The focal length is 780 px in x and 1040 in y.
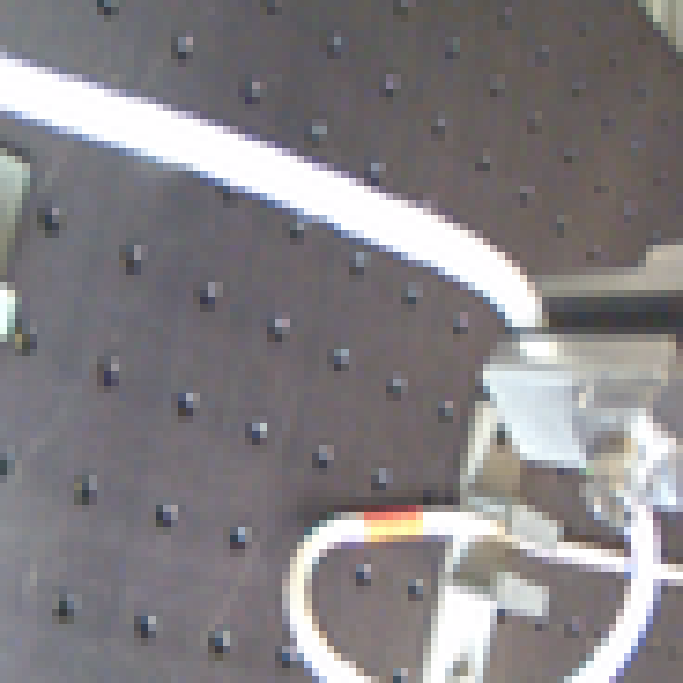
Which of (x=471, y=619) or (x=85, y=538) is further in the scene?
(x=471, y=619)

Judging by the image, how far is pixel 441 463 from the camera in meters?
0.280

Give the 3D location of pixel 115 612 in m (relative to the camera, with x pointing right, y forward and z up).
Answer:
(-0.063, 0.207, -0.057)

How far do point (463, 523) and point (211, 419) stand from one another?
0.105 meters

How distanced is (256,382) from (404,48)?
4.23 inches

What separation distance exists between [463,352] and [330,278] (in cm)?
6.3

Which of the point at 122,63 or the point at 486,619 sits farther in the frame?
the point at 486,619

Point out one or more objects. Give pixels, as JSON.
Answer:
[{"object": "cable", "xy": [226, 152]}]

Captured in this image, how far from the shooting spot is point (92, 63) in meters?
0.205

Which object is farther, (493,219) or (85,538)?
(493,219)

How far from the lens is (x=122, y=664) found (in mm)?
208

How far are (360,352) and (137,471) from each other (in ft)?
0.270

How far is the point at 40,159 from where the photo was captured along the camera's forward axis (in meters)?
0.196

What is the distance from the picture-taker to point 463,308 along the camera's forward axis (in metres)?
0.288

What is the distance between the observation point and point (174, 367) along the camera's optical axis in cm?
21.9

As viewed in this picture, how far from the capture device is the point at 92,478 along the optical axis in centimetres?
20.4

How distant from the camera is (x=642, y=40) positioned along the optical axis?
369mm

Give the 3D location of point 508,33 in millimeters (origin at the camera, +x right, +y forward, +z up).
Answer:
(68, 306, 95)
